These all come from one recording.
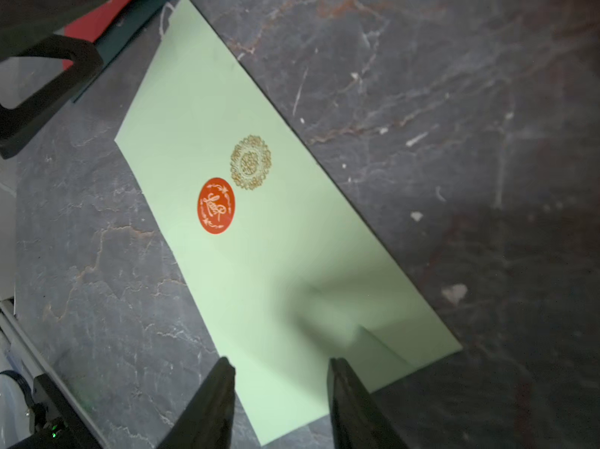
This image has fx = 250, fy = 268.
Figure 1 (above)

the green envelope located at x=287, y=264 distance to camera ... 12.0 centimeters
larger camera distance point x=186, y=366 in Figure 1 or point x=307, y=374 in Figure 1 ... point x=186, y=366 in Figure 1
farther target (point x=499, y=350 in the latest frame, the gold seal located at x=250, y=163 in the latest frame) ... the gold seal located at x=250, y=163 in the latest frame
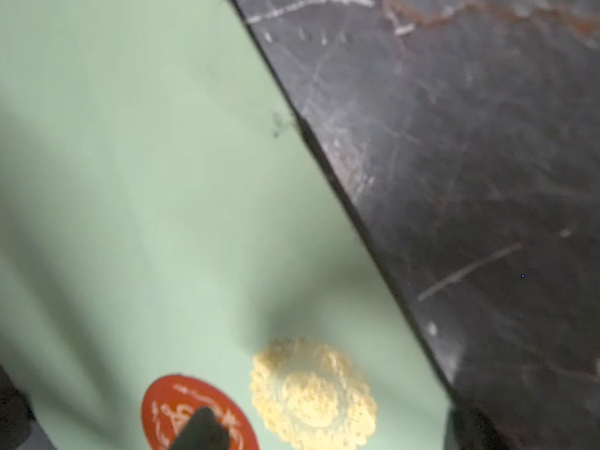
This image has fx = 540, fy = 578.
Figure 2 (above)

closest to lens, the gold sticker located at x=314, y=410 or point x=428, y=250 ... point x=428, y=250
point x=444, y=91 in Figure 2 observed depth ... 7.6 centimeters
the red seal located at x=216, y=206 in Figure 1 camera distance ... 14.3 centimeters
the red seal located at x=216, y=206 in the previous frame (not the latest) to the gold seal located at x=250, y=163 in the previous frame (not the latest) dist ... 3.3 centimeters
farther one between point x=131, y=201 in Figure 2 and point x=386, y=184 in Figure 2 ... point x=131, y=201 in Figure 2
